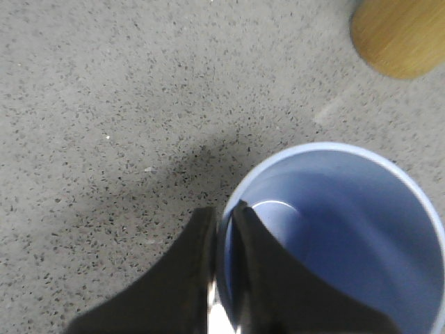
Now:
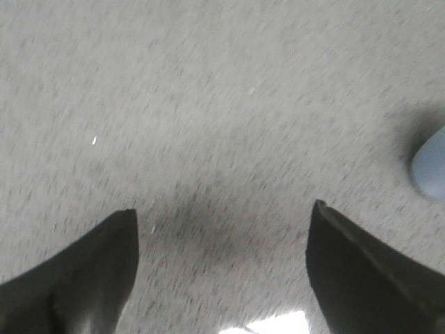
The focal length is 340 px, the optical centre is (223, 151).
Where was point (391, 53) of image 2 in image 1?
[171, 87]
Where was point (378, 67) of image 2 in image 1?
[159, 114]
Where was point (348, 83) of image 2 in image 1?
[122, 152]
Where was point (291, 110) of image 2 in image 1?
[46, 228]
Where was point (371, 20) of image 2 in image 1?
[134, 44]
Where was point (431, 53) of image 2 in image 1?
[224, 68]
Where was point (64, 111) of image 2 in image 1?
out of view
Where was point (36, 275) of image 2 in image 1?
on the gripper
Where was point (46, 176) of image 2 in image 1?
out of view
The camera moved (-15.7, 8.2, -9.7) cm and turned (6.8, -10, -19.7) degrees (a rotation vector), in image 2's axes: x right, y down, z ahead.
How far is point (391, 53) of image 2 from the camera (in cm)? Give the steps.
In image 1: (171, 87)
Lens distortion: small
With the camera's turn undone = (171, 87) rotated by (-6.8, 10, 19.7) degrees = (247, 124)
Shift in x = 247 − 391 = -144 px
Pixels from centre = 247 − 223 = 24 px
Depth = (focal length × move right − pixels from centre × move ahead) / shift = (340 × (-15.7) − 24 × (-9.7)) / (-144) = (-5338 − (-232.8)) / (-144) = -5105.2 / (-144) = 35.5 cm
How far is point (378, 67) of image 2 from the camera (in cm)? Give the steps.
In image 1: (159, 114)
Lens distortion: small
With the camera's turn undone = (159, 114) rotated by (-6.8, 10, 19.7) degrees = (227, 145)
Shift in x = 227 − 378 = -151 px
Pixels from centre = 227 − 223 = 4 px
Depth = (focal length × move right − pixels from centre × move ahead) / shift = (340 × (-15.7) − 4 × (-9.7)) / (-151) = (-5338 − (-38.8)) / (-151) = -5299.2 / (-151) = 35.1 cm
